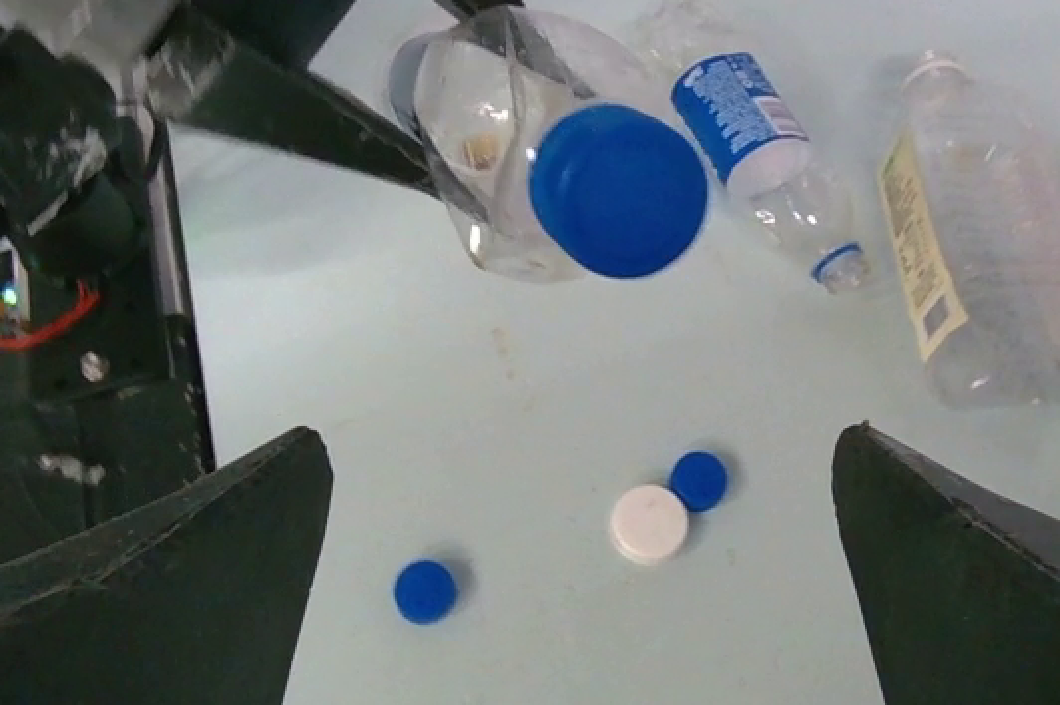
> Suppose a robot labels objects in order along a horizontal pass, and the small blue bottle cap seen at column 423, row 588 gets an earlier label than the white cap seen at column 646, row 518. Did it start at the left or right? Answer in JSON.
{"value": "left"}
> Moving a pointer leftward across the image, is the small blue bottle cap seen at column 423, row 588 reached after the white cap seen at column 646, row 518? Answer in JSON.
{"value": "yes"}
